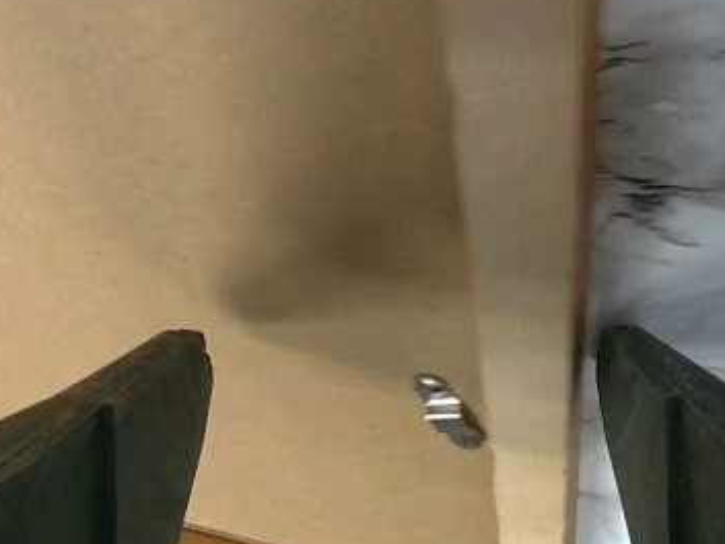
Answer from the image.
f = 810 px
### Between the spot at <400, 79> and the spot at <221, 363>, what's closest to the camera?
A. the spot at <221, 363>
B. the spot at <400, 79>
B.

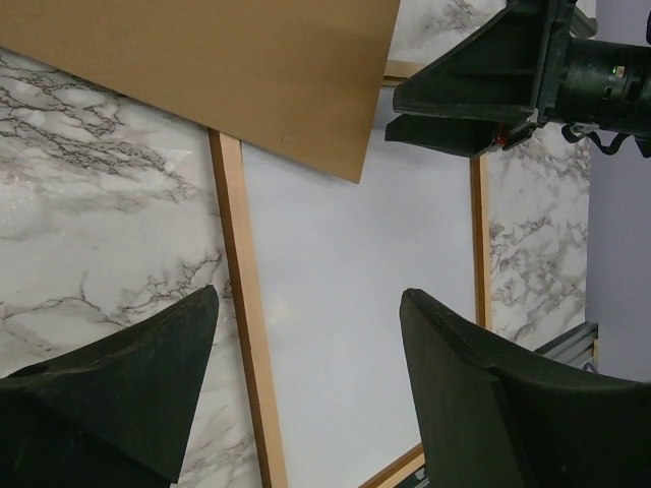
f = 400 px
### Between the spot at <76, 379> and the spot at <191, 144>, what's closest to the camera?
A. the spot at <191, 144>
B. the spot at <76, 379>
B.

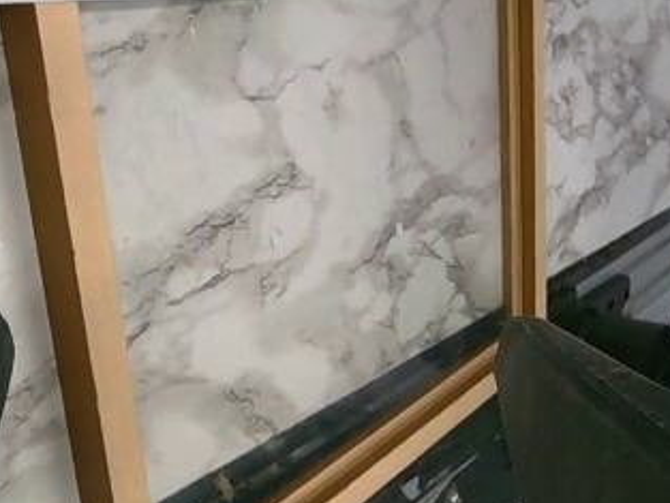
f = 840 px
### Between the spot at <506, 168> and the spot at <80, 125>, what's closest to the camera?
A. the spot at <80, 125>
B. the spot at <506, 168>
A.

